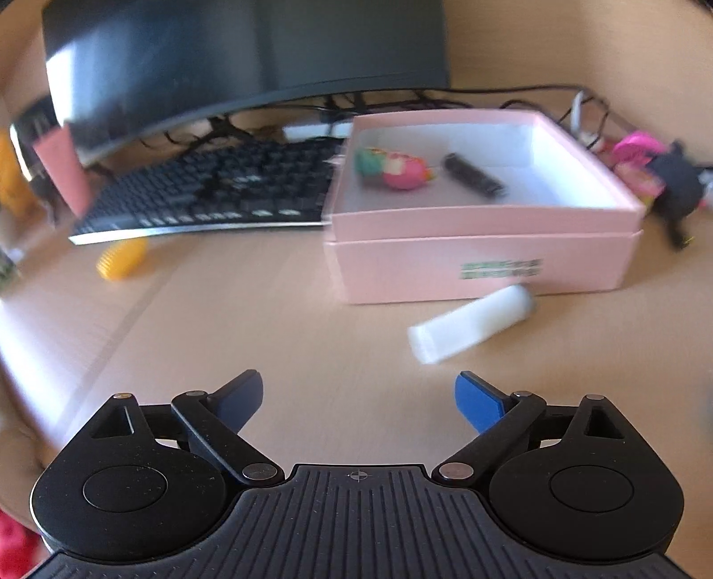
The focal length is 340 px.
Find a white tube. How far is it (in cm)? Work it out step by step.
Location: (444, 336)
Opposite edges: (464, 305), (480, 342)
Apparent size = sqrt((480 - 464)^2 + (342 - 305)^2) = 40 px
Actual size ≈ 2.2 cm
Depth = focal length * actual size / apparent size = 340 * 2.2 / 40 = 18.7 cm
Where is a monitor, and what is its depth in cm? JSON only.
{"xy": [132, 69], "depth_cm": 32.9}
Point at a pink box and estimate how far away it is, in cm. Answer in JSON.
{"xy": [565, 228], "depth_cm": 16.0}
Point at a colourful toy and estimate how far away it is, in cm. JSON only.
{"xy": [402, 171], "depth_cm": 28.3}
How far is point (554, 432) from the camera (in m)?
0.08
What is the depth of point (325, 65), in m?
0.30
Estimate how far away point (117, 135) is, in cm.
41.9
